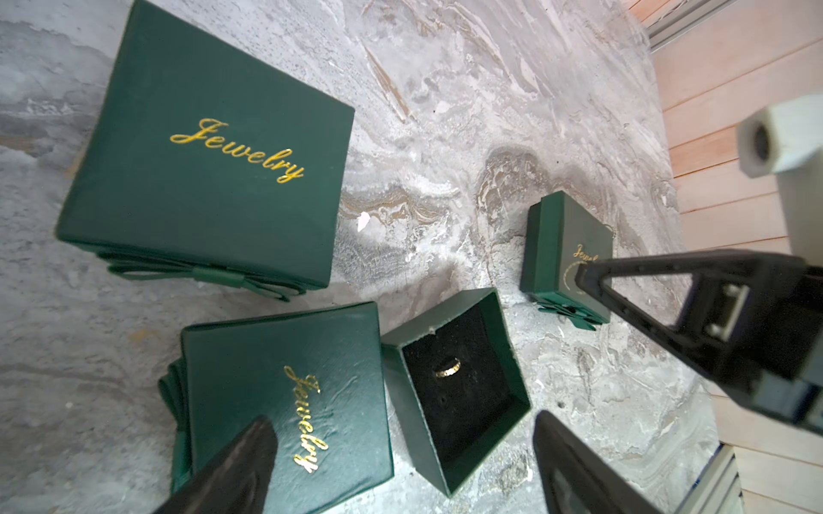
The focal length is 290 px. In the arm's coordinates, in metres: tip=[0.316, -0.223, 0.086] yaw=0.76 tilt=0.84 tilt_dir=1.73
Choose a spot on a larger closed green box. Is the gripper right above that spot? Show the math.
Larger closed green box: pixel (209, 177)
Spot straight below the gripper: (347, 394)
Gap right in the picture ~ -0.063 m
Gap up in the picture ~ 0.079 m
Picture right, in the arm's axes = (cos(yaw), sin(yaw)) = (cos(0.76), sin(0.76)) = (0.725, 0.689)
Picture up, in the arm's axes = (-sin(yaw), cos(yaw)) = (-0.689, 0.725)
Move = gap right * picture right + gap up * picture up = -0.063 * (0.725, 0.689) + 0.079 * (-0.689, 0.725) = (-0.100, 0.014) m
Goal = tip + move = (0.316, -0.223) + (-0.100, 0.014) = (0.216, -0.209) m
Distance to move = sqrt((-0.100)**2 + 0.014**2) = 0.101 m
Lined up (within 0.02 m)? 0.101 >= 0.02, so no
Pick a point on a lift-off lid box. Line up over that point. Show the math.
Lift-off lid box: pixel (505, 338)
Spot straight below the gripper: (347, 394)
Gap right in the picture ~ 0.104 m
Gap up in the picture ~ 0.021 m
Picture right, in the arm's axes = (cos(yaw), sin(yaw)) = (cos(0.76), sin(0.76)) = (0.725, 0.689)
Picture up, in the arm's axes = (-sin(yaw), cos(yaw)) = (-0.689, 0.725)
Move = gap right * picture right + gap up * picture up = 0.104 * (0.725, 0.689) + 0.021 * (-0.689, 0.725) = (0.061, 0.087) m
Goal = tip + move = (0.316, -0.223) + (0.061, 0.087) = (0.377, -0.136) m
Distance to move = sqrt(0.061**2 + 0.087**2) = 0.106 m
Lined up already (within 0.02 m)? 0.106 >= 0.02, so no
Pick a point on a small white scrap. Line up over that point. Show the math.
Small white scrap: pixel (362, 221)
Spot straight below the gripper: (347, 394)
Gap right in the picture ~ 0.013 m
Gap up in the picture ~ 0.088 m
Picture right, in the arm's axes = (cos(yaw), sin(yaw)) = (cos(0.76), sin(0.76)) = (0.725, 0.689)
Picture up, in the arm's axes = (-sin(yaw), cos(yaw)) = (-0.689, 0.725)
Move = gap right * picture right + gap up * picture up = 0.013 * (0.725, 0.689) + 0.088 * (-0.689, 0.725) = (-0.051, 0.073) m
Goal = tip + move = (0.316, -0.223) + (-0.051, 0.073) = (0.265, -0.150) m
Distance to move = sqrt((-0.051)**2 + 0.073**2) = 0.089 m
Lined up already (within 0.02 m)? 0.089 >= 0.02, so no
